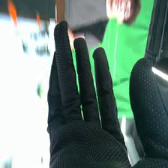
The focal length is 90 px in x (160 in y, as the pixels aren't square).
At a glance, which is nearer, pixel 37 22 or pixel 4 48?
pixel 4 48

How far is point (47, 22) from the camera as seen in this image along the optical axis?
31.7 cm

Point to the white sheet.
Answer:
(22, 94)

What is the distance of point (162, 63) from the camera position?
6.255ft

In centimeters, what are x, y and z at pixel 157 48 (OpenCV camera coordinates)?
(169.2, -46.2, 196.5)

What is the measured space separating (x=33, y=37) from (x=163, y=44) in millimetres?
2592

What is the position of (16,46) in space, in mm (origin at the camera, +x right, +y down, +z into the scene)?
(-151, -46, 185)

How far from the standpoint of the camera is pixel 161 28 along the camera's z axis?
1886 millimetres

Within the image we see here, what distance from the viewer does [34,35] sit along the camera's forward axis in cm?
24.6

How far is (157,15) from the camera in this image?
6.343ft

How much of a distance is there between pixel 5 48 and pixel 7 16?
3.6 centimetres

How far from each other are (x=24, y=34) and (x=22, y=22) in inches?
0.62

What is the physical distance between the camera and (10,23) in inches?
6.66

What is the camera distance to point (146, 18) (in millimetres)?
1272

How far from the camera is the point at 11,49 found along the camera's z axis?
0.175 meters

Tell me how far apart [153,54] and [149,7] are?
1.083 metres
